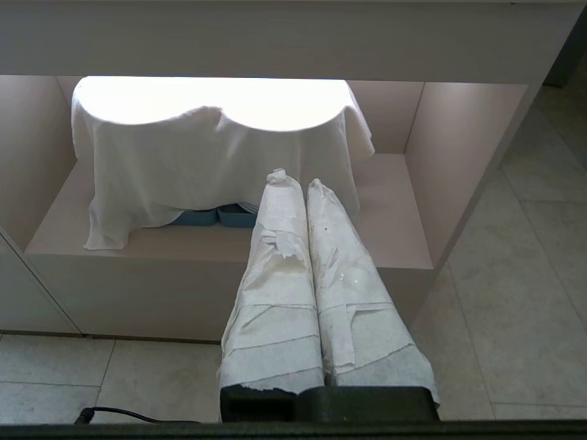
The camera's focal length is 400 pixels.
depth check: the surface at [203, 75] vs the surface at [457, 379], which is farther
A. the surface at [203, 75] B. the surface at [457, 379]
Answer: B
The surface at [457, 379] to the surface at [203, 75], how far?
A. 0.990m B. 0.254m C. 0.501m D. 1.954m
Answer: A
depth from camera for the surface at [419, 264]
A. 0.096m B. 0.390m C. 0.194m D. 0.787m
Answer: D
